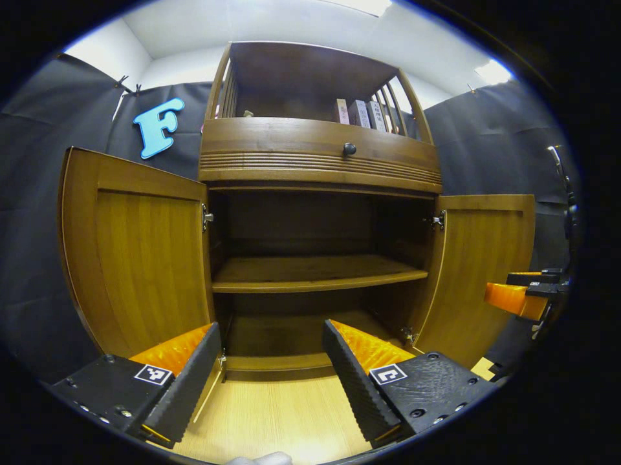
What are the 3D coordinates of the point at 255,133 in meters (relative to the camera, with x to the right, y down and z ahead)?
(-0.092, -0.206, 0.326)

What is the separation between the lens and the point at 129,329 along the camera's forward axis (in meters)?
0.110

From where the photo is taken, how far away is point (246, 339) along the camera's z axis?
0.538 meters

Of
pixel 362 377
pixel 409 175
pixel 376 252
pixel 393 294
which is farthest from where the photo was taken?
pixel 376 252

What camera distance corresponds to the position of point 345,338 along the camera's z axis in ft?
0.369

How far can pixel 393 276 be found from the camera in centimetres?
44.4

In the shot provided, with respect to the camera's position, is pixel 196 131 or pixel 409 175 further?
pixel 196 131

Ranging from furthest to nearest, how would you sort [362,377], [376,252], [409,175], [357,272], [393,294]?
1. [376,252]
2. [393,294]
3. [357,272]
4. [409,175]
5. [362,377]

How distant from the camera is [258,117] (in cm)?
32.5

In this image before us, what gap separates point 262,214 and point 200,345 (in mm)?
628

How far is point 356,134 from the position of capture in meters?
0.373

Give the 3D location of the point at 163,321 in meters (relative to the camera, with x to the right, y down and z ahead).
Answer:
(-0.165, 0.120, 0.173)

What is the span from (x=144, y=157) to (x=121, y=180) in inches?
30.93

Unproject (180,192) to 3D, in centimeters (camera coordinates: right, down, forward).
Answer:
(-16.8, -6.1, 22.7)

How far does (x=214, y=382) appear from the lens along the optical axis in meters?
0.342

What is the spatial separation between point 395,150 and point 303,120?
0.683 ft

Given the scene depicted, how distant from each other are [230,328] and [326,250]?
1.544 feet

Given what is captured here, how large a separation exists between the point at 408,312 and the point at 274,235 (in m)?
0.531

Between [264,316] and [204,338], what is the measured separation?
0.666 meters

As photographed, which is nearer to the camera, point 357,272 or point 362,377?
point 362,377

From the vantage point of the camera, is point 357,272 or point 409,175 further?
point 357,272

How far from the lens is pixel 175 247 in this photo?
0.224m

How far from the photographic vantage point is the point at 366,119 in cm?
59.0
